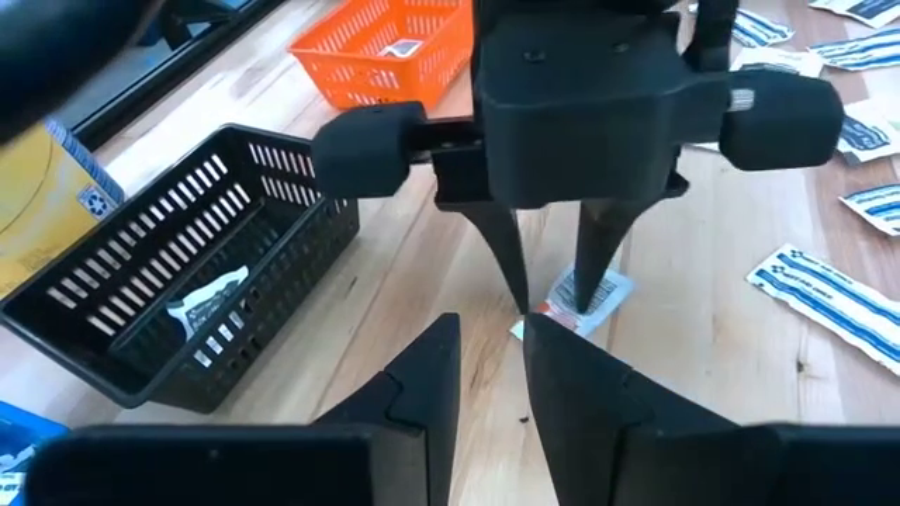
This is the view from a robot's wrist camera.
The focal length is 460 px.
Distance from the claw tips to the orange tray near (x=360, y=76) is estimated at 289 mm.
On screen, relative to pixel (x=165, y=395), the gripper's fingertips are higher.
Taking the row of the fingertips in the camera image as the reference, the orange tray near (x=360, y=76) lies above it.
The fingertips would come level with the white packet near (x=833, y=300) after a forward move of 93 mm.
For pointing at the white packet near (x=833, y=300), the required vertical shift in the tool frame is down.
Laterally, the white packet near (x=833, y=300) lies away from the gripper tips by 166 mm to the right.
